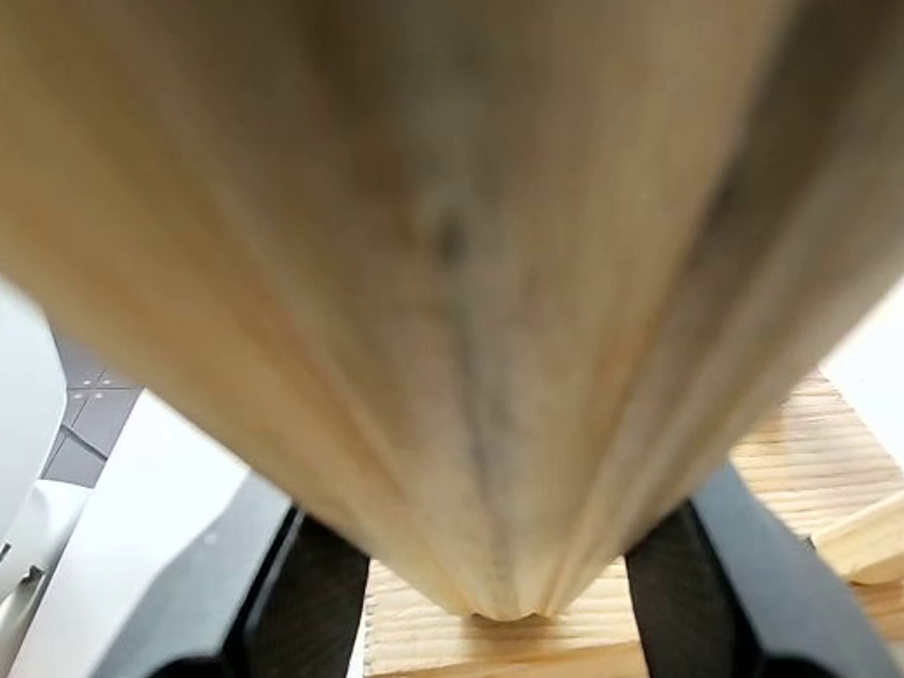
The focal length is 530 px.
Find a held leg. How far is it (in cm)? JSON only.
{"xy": [477, 272], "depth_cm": 4.5}
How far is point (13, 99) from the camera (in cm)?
3.7
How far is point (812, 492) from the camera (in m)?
0.22
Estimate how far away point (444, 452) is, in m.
0.06
